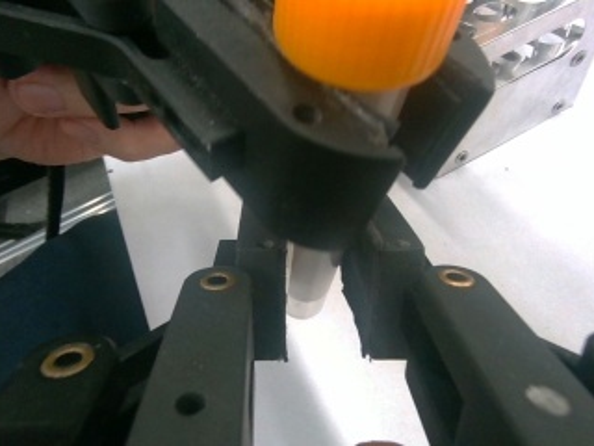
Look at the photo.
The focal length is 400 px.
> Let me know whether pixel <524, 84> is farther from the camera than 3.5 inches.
Yes
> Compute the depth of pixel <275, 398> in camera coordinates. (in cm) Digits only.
17.2
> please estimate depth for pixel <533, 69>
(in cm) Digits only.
21.0
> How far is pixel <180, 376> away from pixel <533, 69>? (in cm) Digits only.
23.1
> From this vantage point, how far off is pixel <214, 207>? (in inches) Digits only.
9.9
